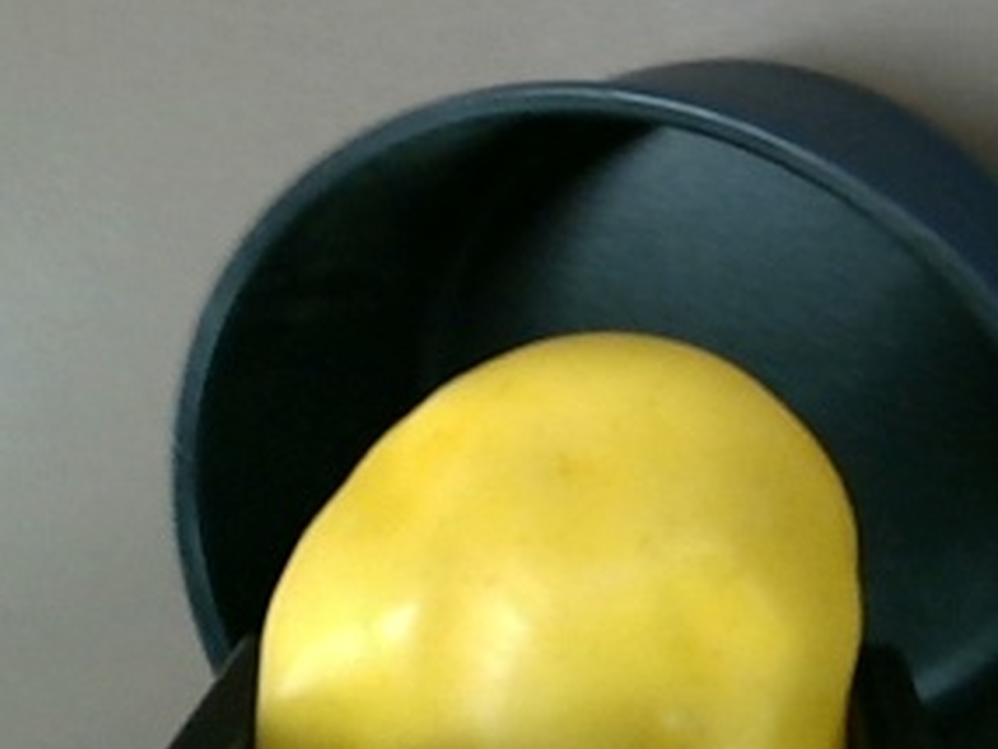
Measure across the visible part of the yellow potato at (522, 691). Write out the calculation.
True size ~ 5.9 cm
Edges: (257, 691), (849, 691)
Apparent size = 849 - 257 = 592 px
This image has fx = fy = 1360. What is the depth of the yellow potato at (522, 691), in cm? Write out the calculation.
Depth = focal length * true size / apparent size = 1360 * 5.9 / 592 = 13.6 cm
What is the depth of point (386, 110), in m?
0.33
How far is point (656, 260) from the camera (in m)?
0.30
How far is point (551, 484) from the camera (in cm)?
13.4
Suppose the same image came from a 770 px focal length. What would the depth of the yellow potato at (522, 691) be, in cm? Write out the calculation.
Depth = focal length * true size / apparent size = 770 * 5.9 / 592 = 7.7 cm
